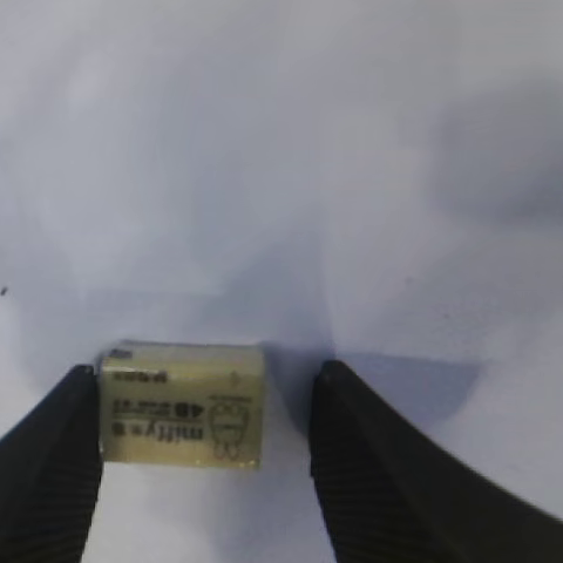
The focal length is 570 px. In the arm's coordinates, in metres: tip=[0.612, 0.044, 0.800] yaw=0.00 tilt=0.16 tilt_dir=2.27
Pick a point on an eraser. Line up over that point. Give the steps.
Eraser: at (180, 420)
Going straight down, the gripper lands at: (203, 380)
Gap right in the image: about -0.003 m
Gap up in the image: about -0.004 m
Image right, in the arm's axes = (cos(yaw), sin(yaw)) = (cos(0.00), sin(0.00)) = (1.000, 0.000)
Image up, in the arm's axes = (-sin(yaw), cos(yaw)) = (0.000, 1.000)
Move = gap right * image right + gap up * image up = -0.003 * (1.000, 0.000) + (-0.004) * (0.000, 1.000) = (-0.003, -0.004) m
Target = tip + move = (0.612, 0.044) + (-0.003, -0.004) = (0.609, 0.040) m
Length of the move = sqrt((-0.003)^2 + (-0.004)^2) = 0.005 m
Lined up already (within 0.02 m)? 0.005 < 0.02, so yes
